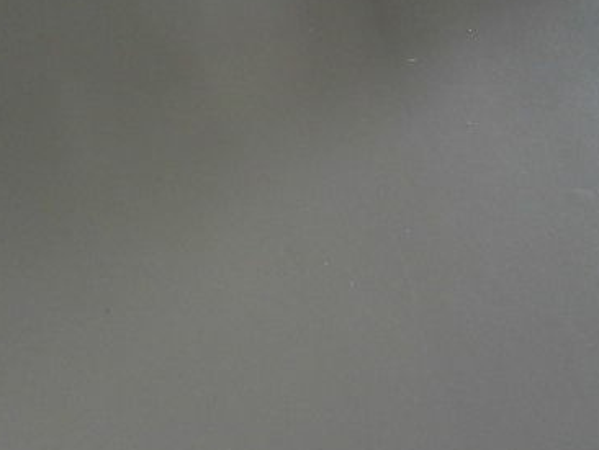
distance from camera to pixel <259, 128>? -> 34.1 centimetres
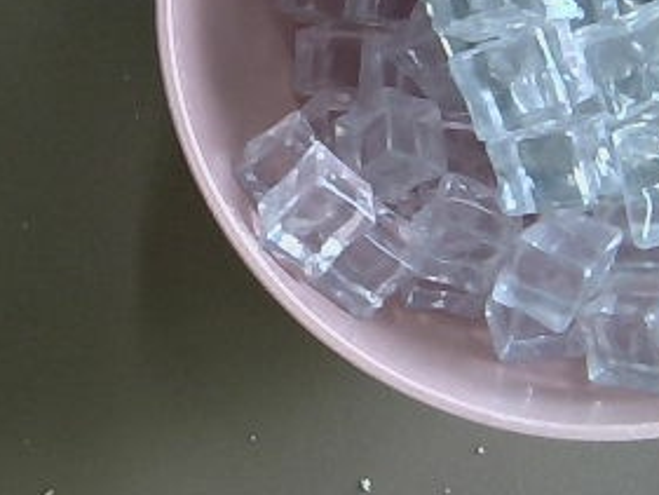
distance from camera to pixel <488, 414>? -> 25.4 centimetres
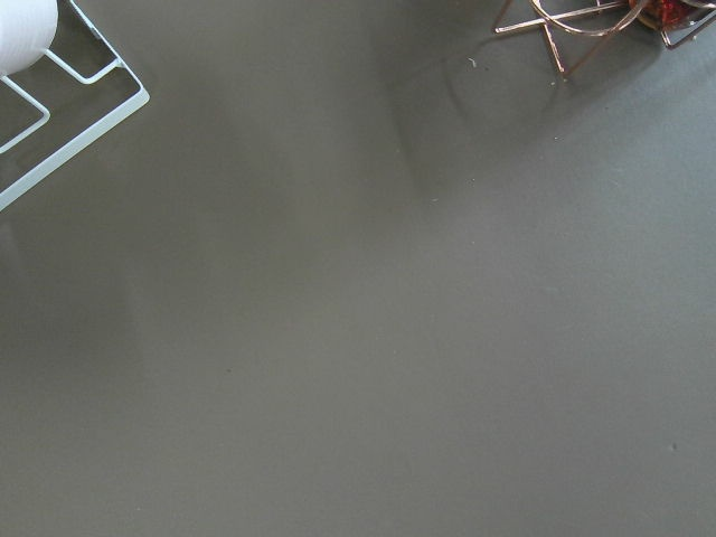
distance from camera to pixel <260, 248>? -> 34.3 centimetres
